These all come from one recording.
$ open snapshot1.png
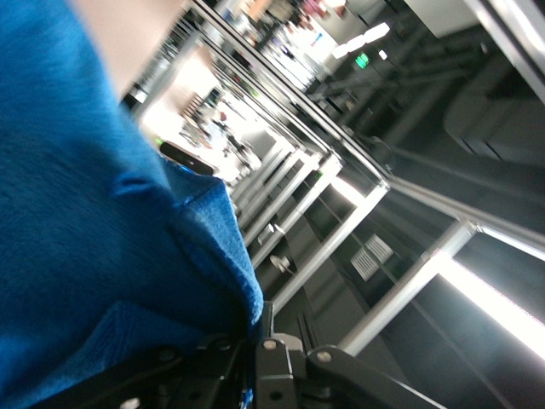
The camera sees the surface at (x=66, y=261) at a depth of 0.115 m.
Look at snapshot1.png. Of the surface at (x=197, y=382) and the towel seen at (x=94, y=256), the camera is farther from the towel seen at (x=94, y=256).
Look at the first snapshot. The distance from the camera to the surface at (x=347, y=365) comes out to 0.105 m.
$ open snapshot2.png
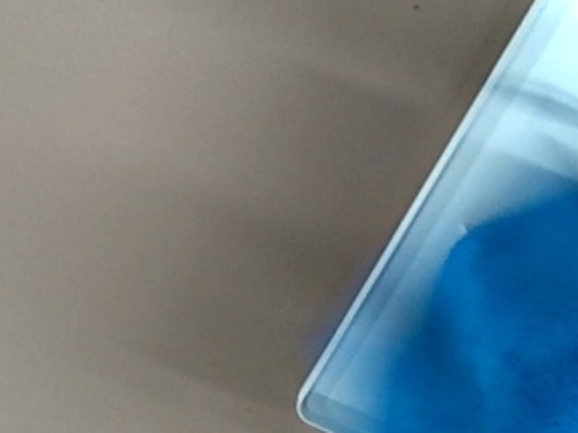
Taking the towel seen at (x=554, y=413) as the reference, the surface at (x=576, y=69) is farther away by 0.091 m.
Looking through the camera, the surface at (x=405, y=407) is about 0.310 m away.
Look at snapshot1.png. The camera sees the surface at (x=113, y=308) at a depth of 0.119 m.
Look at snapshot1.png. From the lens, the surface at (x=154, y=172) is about 0.129 m away.
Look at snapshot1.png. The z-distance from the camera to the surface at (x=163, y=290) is 0.125 m.
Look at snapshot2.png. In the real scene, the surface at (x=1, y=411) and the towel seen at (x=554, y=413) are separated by 0.284 m, point to point.
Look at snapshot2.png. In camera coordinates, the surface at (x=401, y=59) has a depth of 0.325 m.
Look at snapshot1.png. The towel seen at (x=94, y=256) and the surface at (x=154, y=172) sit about 0.037 m from each other.
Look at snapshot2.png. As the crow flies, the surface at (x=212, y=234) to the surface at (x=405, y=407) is 0.114 m.
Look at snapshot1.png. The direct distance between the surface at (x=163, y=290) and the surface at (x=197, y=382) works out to 0.044 m.
